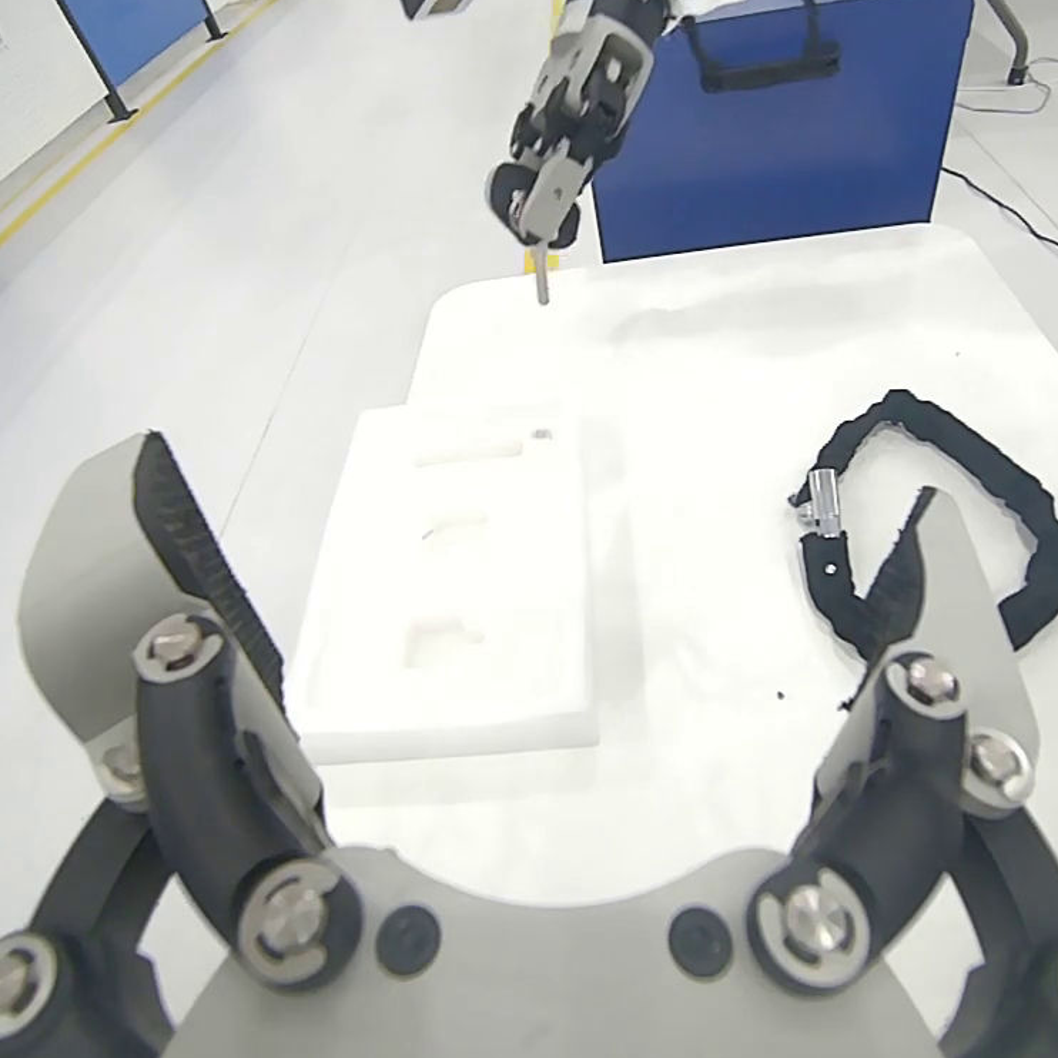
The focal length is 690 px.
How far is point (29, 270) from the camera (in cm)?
257.6
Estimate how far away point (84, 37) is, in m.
3.44
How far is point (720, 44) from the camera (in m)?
0.70
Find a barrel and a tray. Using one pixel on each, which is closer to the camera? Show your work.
Barrel: pixel (827, 498), depth ~ 47.6 cm
Tray: pixel (465, 709), depth ~ 41.6 cm
Compare the depths: 41.6 < 47.6
Closer to the camera: tray
